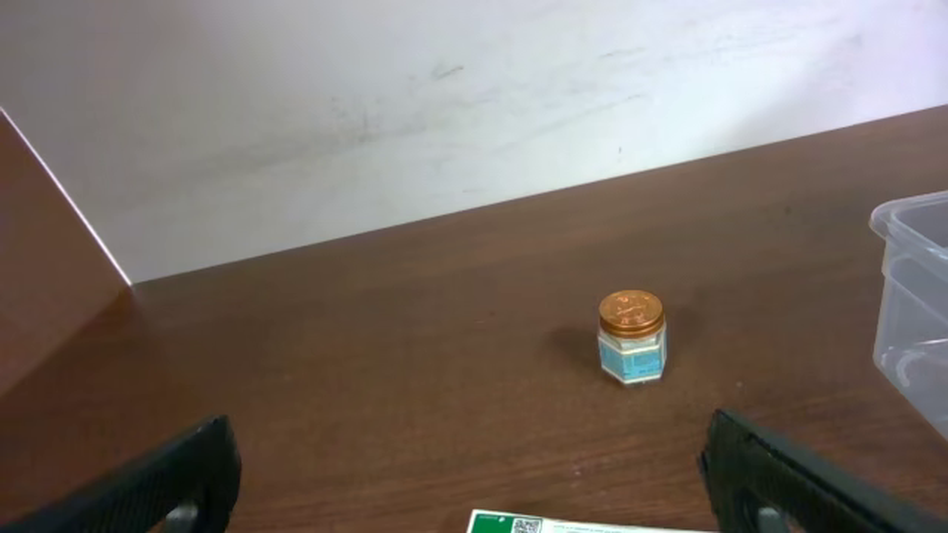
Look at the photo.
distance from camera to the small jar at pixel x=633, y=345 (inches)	12
